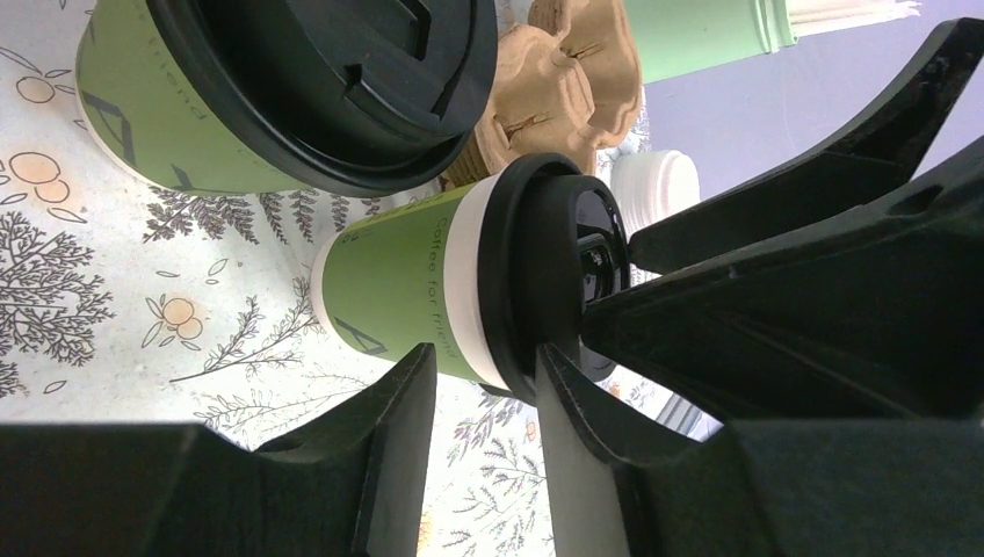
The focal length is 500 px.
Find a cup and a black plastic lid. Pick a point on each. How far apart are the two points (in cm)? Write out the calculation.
Cup: at (275, 95), depth ≈ 9.6 cm
Black plastic lid: at (342, 81), depth ≈ 9.2 cm
Offset across the image ≈ 1.4 cm
Depth offset = 9.6 - 9.2 = 0.4 cm
Distance = √(offset across the image² + depth offset²) = √(1.4² + 0.4²) = 1.5 cm
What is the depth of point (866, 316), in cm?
9.8
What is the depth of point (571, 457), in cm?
8.2
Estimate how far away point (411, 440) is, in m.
0.101
